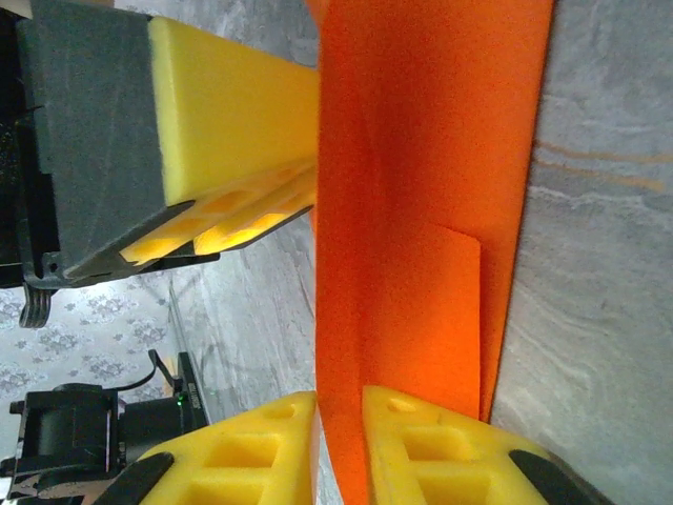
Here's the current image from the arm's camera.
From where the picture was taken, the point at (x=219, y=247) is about 13cm away.
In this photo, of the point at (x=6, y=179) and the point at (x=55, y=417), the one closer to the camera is the point at (x=6, y=179).
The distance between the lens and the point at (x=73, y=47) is 8cm.
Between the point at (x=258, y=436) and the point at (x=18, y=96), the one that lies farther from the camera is the point at (x=18, y=96).
